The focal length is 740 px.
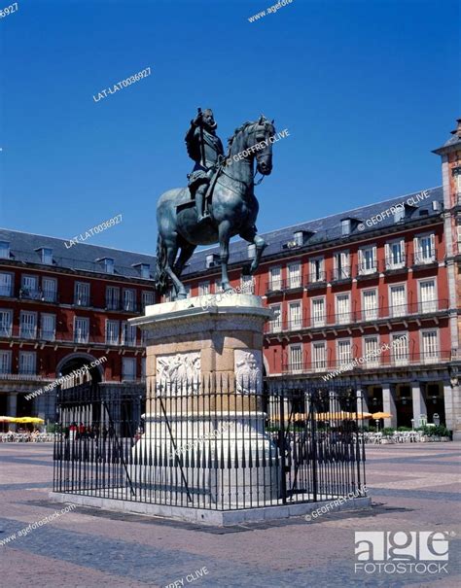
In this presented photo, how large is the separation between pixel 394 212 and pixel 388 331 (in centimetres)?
864

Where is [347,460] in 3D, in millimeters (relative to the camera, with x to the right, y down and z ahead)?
(1942, 2755, 12203)

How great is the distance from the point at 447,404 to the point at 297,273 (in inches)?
656

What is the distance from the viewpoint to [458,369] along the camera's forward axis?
47000 mm

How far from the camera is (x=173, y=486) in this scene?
11.4 metres

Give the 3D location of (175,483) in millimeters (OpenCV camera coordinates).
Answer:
(-838, 2892, 11234)

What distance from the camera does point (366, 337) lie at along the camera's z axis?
53156 mm

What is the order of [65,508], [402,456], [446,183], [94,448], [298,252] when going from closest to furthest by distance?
[65,508] → [94,448] → [402,456] → [446,183] → [298,252]

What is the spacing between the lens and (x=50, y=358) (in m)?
58.6

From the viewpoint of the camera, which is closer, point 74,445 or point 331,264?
point 74,445

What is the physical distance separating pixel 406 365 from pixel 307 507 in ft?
134

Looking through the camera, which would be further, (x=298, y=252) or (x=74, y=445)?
(x=298, y=252)

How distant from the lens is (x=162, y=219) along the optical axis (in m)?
13.6

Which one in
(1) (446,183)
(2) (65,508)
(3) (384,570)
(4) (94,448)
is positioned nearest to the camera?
(3) (384,570)

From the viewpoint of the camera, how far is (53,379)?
58.0 metres

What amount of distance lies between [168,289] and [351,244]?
139 feet

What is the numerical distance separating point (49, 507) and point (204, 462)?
3.04m

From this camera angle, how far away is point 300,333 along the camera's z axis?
189 feet

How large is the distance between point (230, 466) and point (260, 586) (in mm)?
3900

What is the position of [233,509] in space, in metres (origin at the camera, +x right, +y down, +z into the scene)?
(0.05, 2.87, 9.79)

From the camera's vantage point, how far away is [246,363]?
11.7 m

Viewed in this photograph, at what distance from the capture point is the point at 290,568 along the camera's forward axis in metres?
6.89

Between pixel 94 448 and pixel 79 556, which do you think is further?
pixel 94 448
